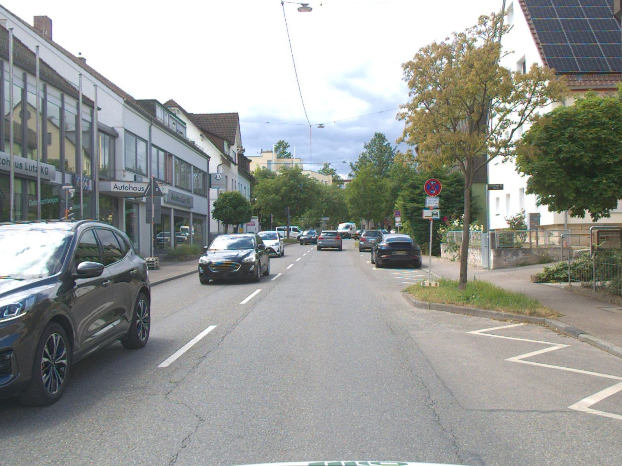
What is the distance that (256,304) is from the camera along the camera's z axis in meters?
12.6

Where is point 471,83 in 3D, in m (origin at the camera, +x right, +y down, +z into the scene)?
(3.01, -2.66, 11.67)

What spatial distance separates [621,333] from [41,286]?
24.3 ft

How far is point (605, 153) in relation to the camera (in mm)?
12774

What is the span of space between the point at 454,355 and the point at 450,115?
6241mm

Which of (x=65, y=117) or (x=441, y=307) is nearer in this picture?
(x=441, y=307)

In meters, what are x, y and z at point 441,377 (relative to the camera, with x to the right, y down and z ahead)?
(1.35, 1.43, 6.47)

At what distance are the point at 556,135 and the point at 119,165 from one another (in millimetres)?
23053

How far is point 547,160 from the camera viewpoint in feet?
42.7

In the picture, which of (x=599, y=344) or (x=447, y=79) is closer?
(x=599, y=344)

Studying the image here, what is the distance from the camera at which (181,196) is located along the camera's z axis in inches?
1631

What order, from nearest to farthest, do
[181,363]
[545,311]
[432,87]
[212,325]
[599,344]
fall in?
[181,363] < [599,344] < [212,325] < [545,311] < [432,87]

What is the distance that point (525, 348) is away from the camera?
7995 mm

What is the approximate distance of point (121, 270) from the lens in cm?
746

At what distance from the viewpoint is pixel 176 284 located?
1839 centimetres

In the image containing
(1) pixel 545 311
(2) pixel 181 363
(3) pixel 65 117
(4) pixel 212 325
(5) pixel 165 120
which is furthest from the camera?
(5) pixel 165 120

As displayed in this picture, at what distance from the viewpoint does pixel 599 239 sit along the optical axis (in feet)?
56.5

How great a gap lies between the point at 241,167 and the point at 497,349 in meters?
61.0

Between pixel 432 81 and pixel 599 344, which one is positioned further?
pixel 432 81

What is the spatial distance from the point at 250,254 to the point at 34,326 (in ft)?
43.9

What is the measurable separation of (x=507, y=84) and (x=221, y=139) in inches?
1979

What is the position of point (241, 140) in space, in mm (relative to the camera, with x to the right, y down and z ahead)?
(-7400, -9392, 67177)

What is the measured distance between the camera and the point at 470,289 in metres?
13.1
